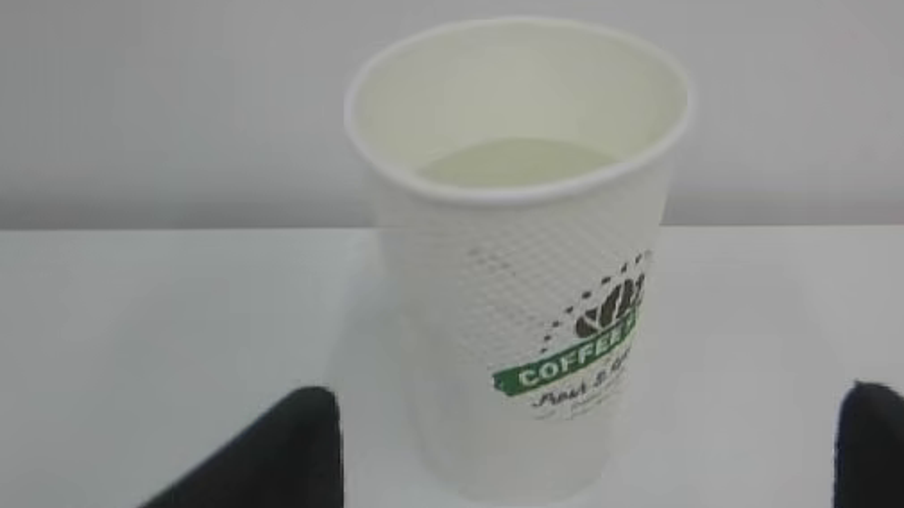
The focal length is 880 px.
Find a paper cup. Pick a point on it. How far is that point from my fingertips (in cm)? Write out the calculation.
Where the fingertips would meet: pixel (589, 451), depth ~ 12.0 cm
Paper cup: pixel (520, 279), depth ~ 18.8 cm
Forward = object depth - fingertip depth = 18.8 - 12.0 = 6.8 cm
Right of the fingertips ~ -1.4 cm
Down from the fingertips ~ -1.9 cm
Distance = sqrt(forward**2 + right**2 + down**2) = sqrt(6.8**2 + (-1.4)**2 + (-1.9)**2) = 7.2 cm
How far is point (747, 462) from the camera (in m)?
0.271
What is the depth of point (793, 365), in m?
0.308
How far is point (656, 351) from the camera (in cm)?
31.2
